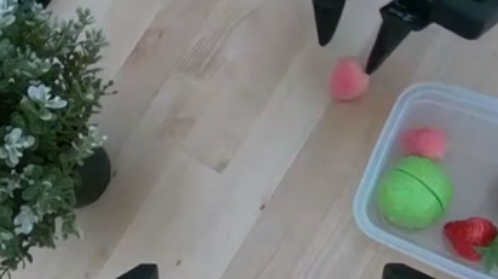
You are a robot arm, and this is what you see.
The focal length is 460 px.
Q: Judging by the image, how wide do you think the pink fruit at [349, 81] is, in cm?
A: 3.1 cm
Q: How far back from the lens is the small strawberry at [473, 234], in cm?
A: 32.1 cm
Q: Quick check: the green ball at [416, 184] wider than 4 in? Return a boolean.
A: false
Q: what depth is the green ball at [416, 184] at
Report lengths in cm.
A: 32.3 cm
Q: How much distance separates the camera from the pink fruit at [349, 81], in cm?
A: 37.8 cm
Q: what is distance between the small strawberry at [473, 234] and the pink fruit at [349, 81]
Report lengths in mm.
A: 153 mm
